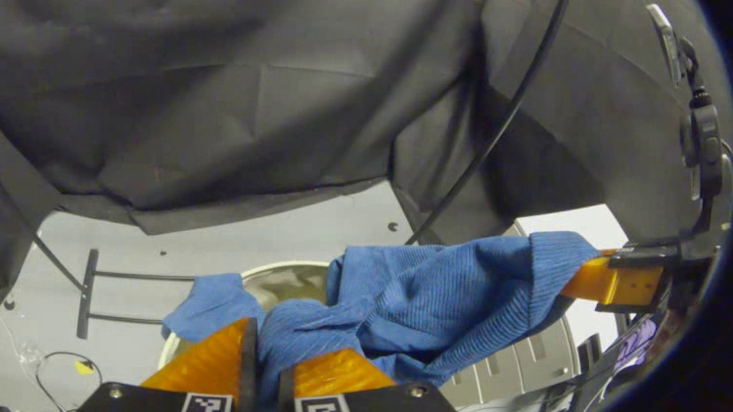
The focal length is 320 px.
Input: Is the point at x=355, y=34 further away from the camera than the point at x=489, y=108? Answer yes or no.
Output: No
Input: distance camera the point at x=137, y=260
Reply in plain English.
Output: It's 853 mm away.
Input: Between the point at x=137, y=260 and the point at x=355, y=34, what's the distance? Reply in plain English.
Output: Around 1082 mm, point to point.
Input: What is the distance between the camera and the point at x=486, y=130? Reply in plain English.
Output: It's about 1090 mm away.
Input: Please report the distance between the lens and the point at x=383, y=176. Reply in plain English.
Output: That's 1284 mm.
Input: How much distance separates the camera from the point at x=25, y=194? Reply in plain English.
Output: The depth is 598 mm.
